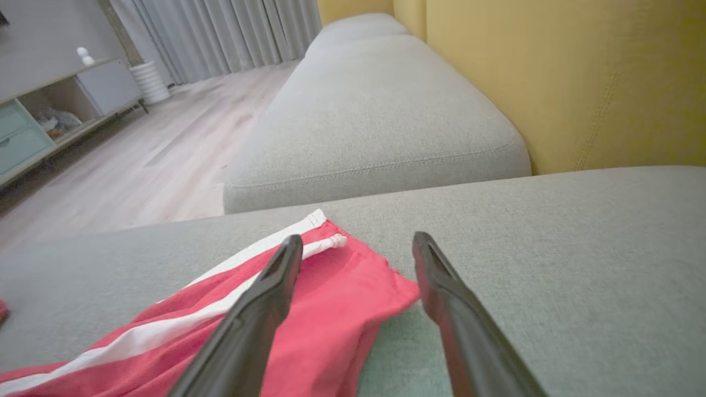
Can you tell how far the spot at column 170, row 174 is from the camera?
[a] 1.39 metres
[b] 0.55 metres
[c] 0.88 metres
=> [a]
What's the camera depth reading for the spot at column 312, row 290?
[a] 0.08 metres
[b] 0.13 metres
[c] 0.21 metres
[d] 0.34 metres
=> [c]
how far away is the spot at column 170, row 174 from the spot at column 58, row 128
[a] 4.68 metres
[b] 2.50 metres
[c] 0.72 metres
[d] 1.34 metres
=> [d]
